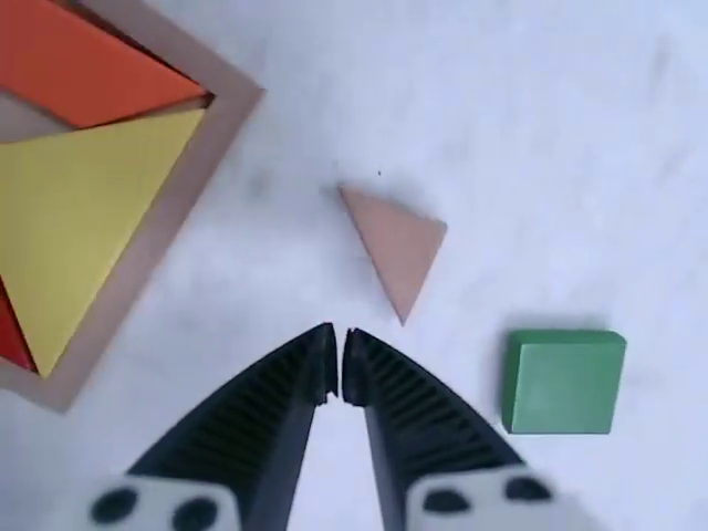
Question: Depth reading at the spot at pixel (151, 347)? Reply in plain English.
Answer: In camera coordinates, the spot at pixel (151, 347) has a depth of 6.3 inches.

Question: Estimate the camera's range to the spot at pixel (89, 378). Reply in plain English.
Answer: Along the camera's viewing axis, the spot at pixel (89, 378) is 6.4 inches out.

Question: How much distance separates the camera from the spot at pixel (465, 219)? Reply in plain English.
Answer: Looking through the camera, the spot at pixel (465, 219) is about 6.0 inches away.

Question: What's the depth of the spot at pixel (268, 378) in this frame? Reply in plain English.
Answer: The distance from the camera to the spot at pixel (268, 378) is 4.2 inches.

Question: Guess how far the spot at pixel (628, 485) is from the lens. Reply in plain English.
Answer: From the viewpoint of this photo, the spot at pixel (628, 485) is 7.5 inches away.

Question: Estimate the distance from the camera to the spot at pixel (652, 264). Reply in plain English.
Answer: The spot at pixel (652, 264) has a depth from the camera of 6.3 inches.

